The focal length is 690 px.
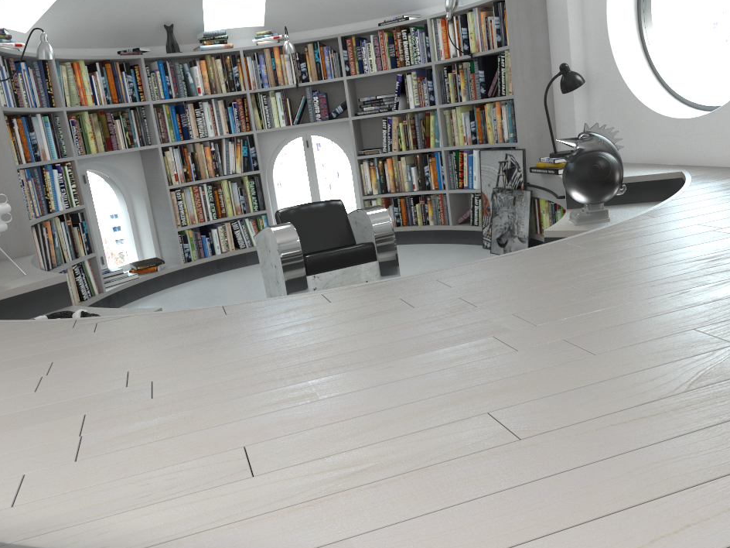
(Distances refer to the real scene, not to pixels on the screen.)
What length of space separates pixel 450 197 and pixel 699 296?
14.9ft

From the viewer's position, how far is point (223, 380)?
175 centimetres

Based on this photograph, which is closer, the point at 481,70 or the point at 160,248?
the point at 481,70

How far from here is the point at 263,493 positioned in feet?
3.90

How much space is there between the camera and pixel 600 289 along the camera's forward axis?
2063 mm

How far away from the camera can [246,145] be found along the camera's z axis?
6.58m

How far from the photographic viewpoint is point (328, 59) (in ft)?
21.2

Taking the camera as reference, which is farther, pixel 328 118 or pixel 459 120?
pixel 328 118

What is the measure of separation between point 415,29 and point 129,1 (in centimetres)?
245

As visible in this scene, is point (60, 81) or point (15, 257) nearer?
point (15, 257)

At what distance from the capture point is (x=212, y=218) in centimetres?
654

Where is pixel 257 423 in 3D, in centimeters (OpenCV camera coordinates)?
(-23, 32, 147)

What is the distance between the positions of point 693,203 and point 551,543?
264 centimetres

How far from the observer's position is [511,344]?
67.7 inches

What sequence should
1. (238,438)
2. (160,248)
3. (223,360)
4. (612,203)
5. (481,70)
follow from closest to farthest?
(238,438), (223,360), (612,203), (481,70), (160,248)

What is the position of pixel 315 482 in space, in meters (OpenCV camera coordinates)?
(-0.09, 0.36, 1.20)

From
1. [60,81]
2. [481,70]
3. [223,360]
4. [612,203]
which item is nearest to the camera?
[223,360]

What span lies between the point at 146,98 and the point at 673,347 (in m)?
5.45

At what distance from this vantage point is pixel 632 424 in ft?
4.09

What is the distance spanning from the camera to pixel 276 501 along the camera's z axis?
116cm

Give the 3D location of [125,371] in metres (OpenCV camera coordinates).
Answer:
(-0.67, 0.27, 1.93)

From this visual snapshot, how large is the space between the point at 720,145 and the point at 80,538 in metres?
4.16

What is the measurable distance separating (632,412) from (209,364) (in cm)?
110
